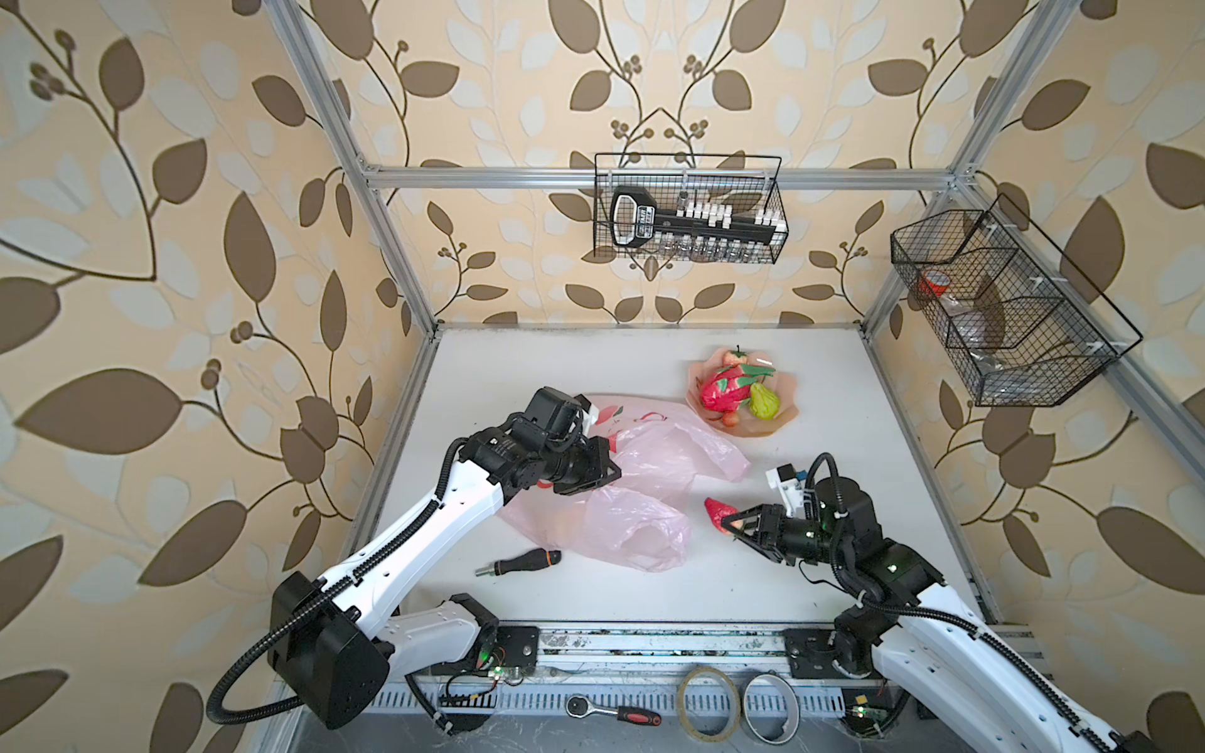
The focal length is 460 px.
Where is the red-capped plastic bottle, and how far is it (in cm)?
(966, 323), 72.0 cm
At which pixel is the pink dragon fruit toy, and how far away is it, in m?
(727, 389), 0.978 m
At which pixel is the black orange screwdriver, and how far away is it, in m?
(536, 559), 0.830 m
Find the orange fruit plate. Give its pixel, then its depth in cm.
(698, 369), 108.2 cm
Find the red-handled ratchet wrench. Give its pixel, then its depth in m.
(580, 706), 0.697 m
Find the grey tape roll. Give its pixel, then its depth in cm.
(790, 723), 69.2 cm
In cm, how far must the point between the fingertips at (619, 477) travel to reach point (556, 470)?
15.8
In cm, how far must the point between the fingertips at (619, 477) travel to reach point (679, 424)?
16.1
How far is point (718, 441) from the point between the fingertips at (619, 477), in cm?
20.6
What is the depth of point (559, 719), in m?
0.70
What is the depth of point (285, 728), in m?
0.69
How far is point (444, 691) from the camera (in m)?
0.73
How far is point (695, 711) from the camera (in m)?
0.71
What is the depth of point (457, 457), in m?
0.53
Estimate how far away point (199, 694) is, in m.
0.61
